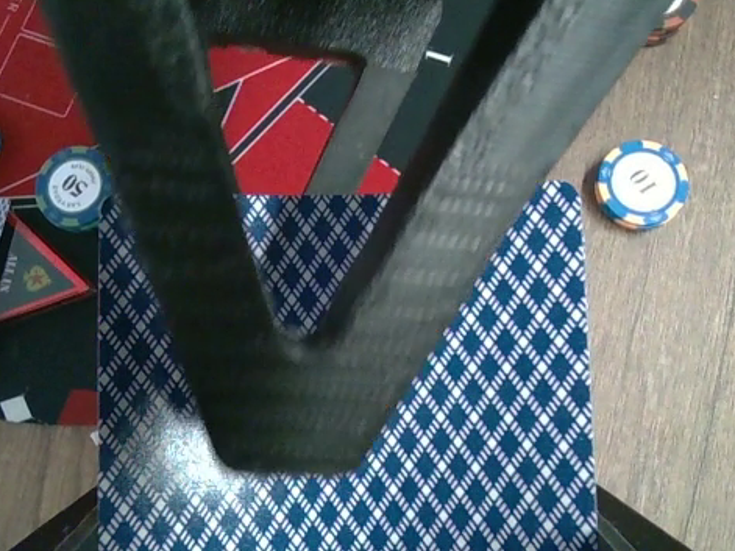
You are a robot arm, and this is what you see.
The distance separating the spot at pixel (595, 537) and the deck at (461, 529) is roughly 1.6 centimetres.
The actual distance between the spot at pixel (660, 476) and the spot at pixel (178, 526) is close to 25.6 centimetres.
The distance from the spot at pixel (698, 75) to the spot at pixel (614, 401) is 16.3 centimetres.
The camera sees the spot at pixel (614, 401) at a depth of 27.5 centimetres.
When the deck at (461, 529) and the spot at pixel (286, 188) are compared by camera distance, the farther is the spot at pixel (286, 188).
